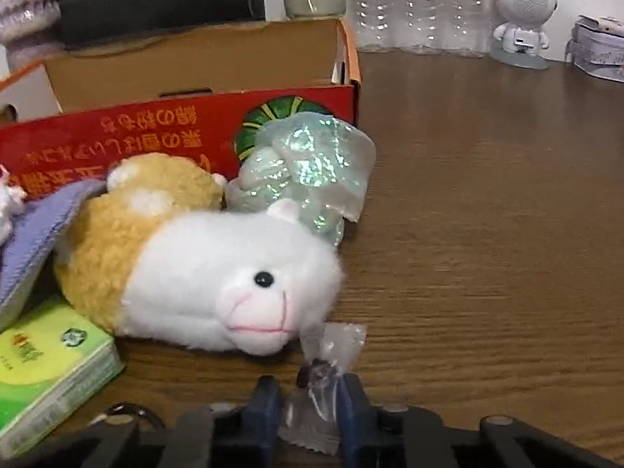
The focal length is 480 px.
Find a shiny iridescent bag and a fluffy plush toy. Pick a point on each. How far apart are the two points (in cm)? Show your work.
Shiny iridescent bag: at (307, 171), depth ≈ 21.7 cm
Fluffy plush toy: at (204, 280), depth ≈ 17.0 cm
Gap in the image plane ≈ 6.2 cm
Depth gap = 21.7 - 17.0 = 4.7 cm
Total distance = √(gap in the image plane² + depth gap²) = √(6.2² + 4.7²) = 7.8 cm
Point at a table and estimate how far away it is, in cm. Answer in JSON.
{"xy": [532, 261], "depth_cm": 23.4}
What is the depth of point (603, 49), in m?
0.504
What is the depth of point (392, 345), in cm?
19.6
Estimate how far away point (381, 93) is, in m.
0.450
